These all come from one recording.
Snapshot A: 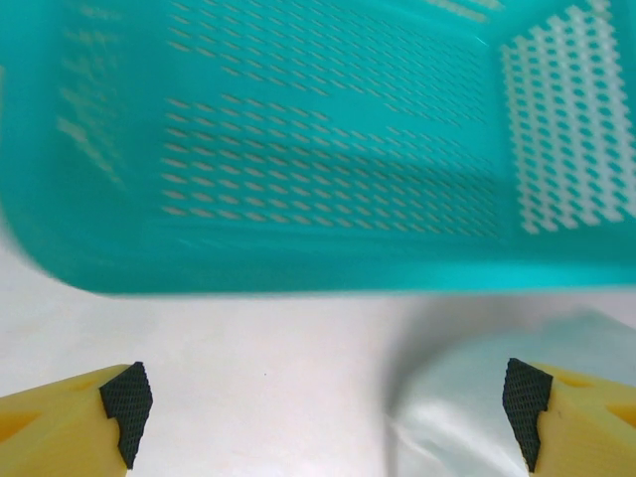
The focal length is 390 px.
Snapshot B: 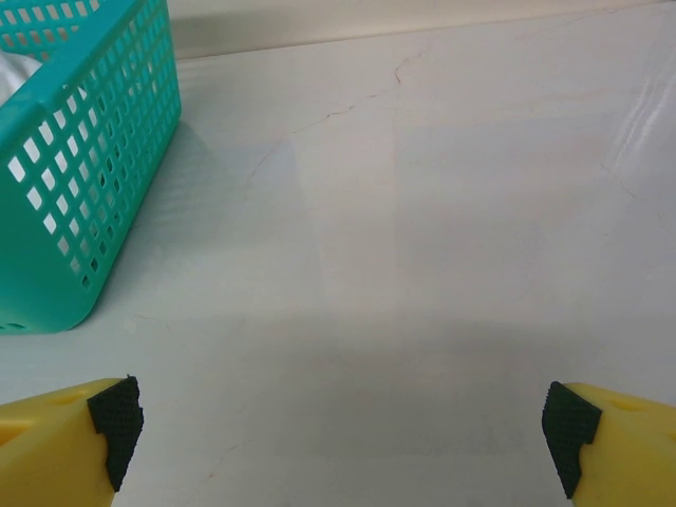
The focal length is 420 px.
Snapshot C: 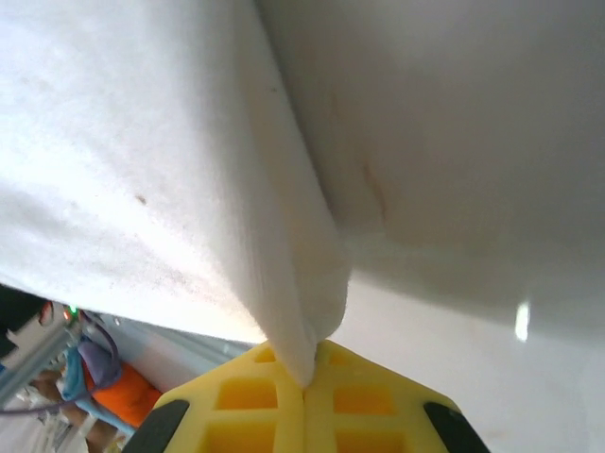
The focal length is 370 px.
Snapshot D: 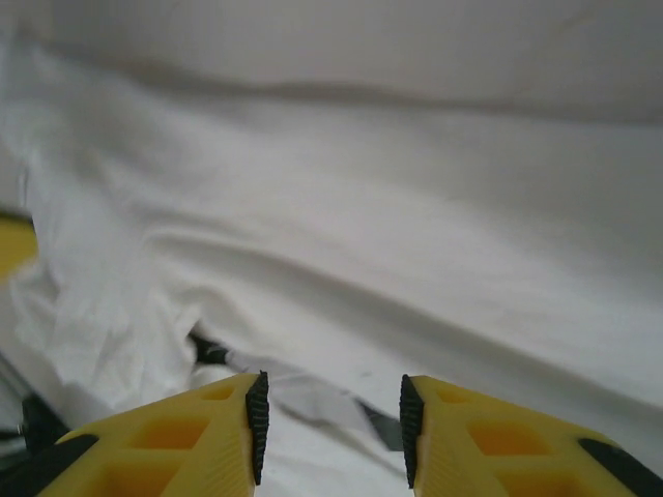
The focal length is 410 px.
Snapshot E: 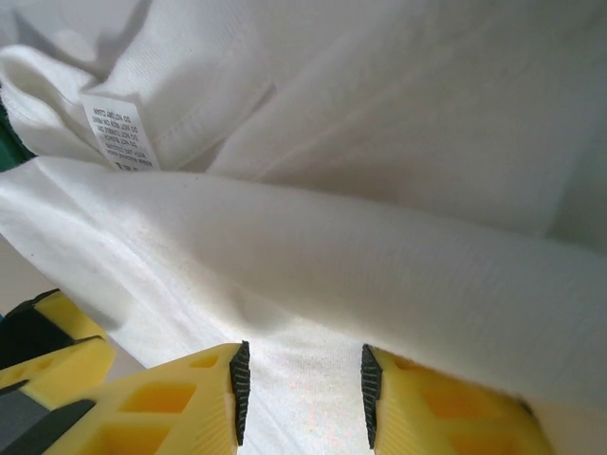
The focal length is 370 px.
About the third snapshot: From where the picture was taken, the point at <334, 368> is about 7.5 cm away.
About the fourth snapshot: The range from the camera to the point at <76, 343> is 35.4 cm.
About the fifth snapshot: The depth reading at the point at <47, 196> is 16.3 cm.
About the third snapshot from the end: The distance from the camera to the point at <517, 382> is 9.7 cm.
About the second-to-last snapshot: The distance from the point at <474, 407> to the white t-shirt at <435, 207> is 8.7 cm.
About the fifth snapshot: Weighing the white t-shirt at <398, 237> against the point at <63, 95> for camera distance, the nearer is the white t-shirt at <398, 237>.
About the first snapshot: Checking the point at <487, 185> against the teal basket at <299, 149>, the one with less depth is the teal basket at <299, 149>.
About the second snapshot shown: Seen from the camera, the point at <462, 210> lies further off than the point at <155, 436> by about 5.8 cm.
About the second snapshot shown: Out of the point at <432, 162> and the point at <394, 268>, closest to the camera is the point at <394, 268>.
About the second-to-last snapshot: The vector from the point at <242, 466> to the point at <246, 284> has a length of 14.3 cm.
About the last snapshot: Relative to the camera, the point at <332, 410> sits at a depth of 14.3 cm.
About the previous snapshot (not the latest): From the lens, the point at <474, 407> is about 7.3 cm away.
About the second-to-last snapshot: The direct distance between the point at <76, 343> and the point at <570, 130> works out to 39.4 cm.
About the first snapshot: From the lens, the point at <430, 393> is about 26.2 cm away.
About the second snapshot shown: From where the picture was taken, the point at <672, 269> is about 18.2 cm away.
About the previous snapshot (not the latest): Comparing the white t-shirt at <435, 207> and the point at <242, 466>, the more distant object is the white t-shirt at <435, 207>.
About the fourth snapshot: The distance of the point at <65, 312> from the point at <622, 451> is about 40.7 cm.
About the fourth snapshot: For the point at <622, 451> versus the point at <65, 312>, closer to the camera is the point at <622, 451>.
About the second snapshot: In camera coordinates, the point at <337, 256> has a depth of 20.9 cm.
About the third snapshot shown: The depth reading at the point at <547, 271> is 6.7 cm.
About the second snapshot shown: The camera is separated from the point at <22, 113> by 14.9 cm.
